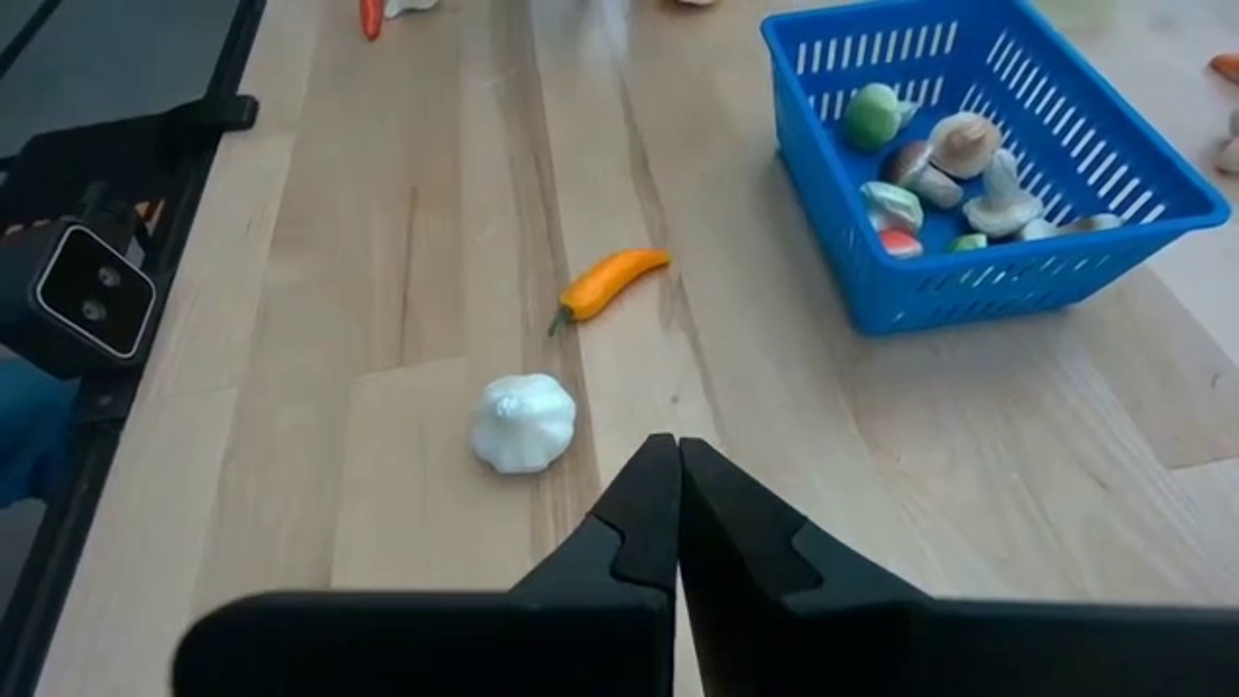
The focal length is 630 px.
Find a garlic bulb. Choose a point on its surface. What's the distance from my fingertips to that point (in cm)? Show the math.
Where the fingertips would meet: pixel (683, 461), depth ≈ 10.9 cm
Garlic bulb: pixel (527, 407), depth ≈ 20.9 cm
Forward = object depth - fingertip depth = 20.9 - 10.9 = 10.0 cm
Right of the fingertips ≈ -4.2 cm
Down from the fingertips ≈ -0.1 cm
Total distance = sqrt(forward^2 + right^2 + down^2) = sqrt(10.0^2 + (-4.2)^2 + (-0.1)^2) = 10.8 cm
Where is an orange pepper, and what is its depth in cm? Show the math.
Position in the image: (622, 268)
Edges: (555, 317), (653, 247)
Apparent size = sqrt((653 - 555)^2 + (317 - 247)^2) = 120 px
Actual size ≈ 5.1 cm
Depth = focal length * actual size / apparent size = 630 * 5.1 / 120 = 26.8 cm
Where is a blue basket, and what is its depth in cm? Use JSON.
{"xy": [970, 55], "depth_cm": 29.0}
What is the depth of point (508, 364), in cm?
25.1
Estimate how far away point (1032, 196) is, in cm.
26.0
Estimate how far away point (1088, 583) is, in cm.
19.0
